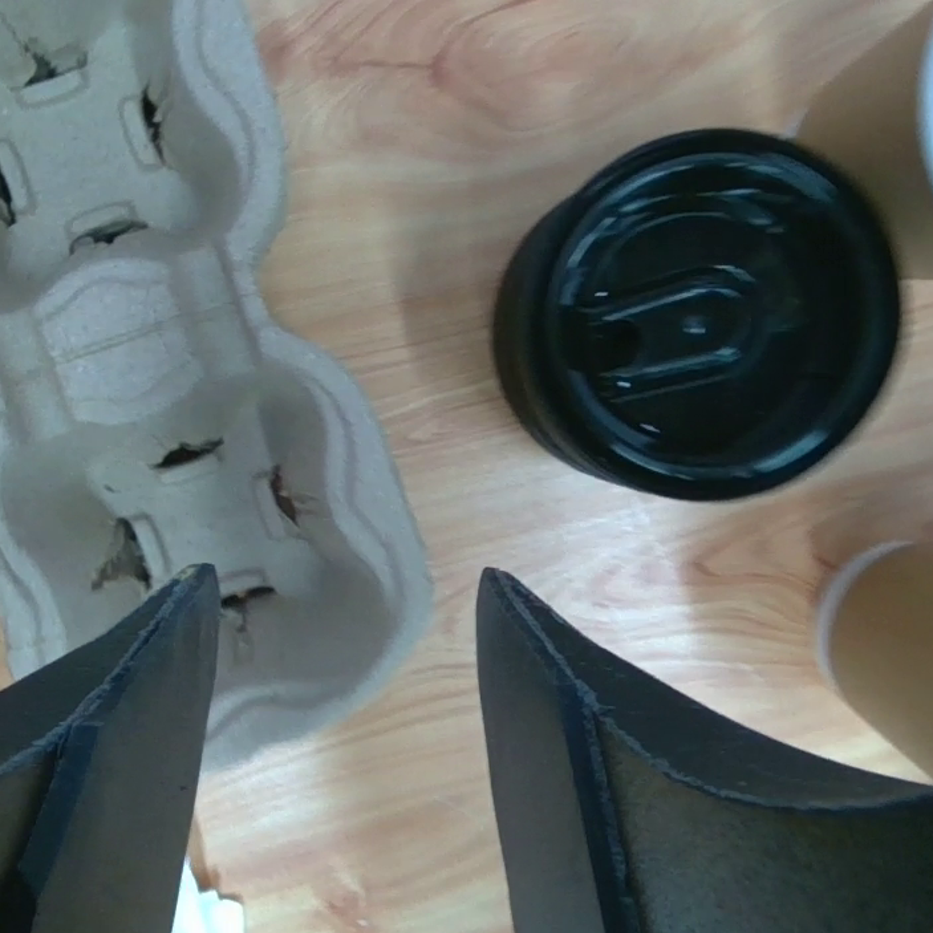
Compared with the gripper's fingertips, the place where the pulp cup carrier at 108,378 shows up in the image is higher.
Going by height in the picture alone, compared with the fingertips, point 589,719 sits lower.
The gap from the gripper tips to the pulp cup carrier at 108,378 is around 9.0 cm.
